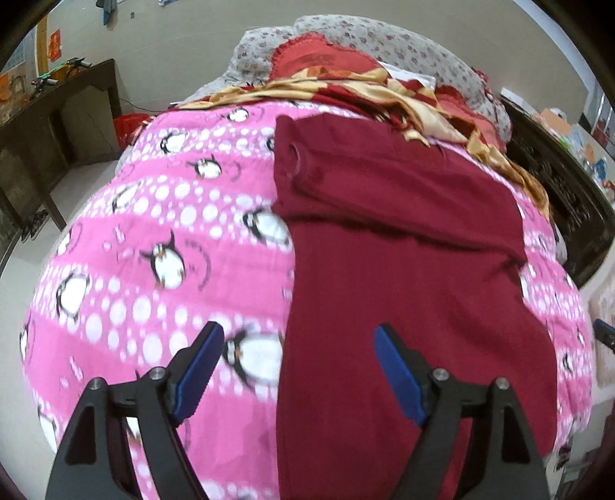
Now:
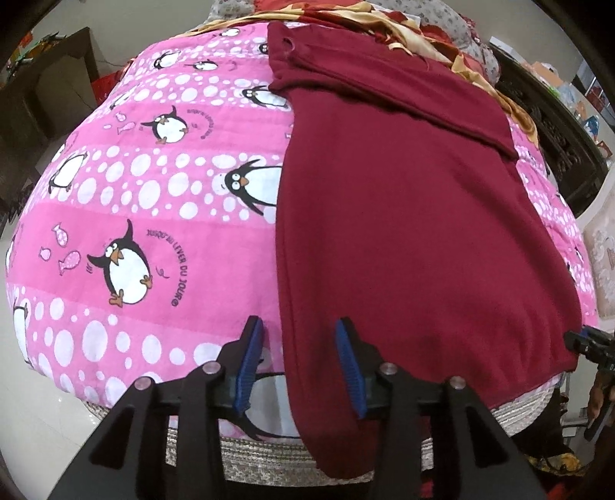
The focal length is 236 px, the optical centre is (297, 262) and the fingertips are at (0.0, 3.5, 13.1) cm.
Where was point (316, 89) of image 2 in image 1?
[319, 221]
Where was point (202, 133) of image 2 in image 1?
[200, 281]
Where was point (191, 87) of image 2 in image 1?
[191, 205]
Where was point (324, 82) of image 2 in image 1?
[328, 214]
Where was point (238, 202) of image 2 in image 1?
[233, 375]
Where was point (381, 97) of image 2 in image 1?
[387, 225]
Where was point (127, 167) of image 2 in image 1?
[129, 310]
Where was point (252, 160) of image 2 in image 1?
[247, 325]
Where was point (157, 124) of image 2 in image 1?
[154, 258]
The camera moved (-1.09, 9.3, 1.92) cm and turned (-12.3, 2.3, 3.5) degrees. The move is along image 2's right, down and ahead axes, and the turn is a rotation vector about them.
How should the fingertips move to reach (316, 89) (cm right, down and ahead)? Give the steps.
In image 1: (319, 221)
Lens distortion: too large to triangulate
Depth by eye ≈ 19.7 cm
Right of the camera ≈ 2.0 cm
Down from the camera ≈ -18.2 cm
From the fingertips = (right, down, depth) - fingertips = (2.0, -18.2, 19.7) - (0.0, 3.5, 13.1) = (2.0, -21.7, 6.6) cm
Between the fingers? no
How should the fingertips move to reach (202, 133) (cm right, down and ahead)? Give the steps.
In image 1: (200, 281)
Lens distortion: too large to triangulate
Depth by eye ≈ 17.1 cm
Right of the camera ≈ -8.2 cm
Down from the camera ≈ -11.3 cm
From the fingertips = (right, down, depth) - fingertips = (-8.2, -11.3, 17.1) - (0.0, 3.5, 13.1) = (-8.2, -14.8, 4.0) cm
Between the fingers? no
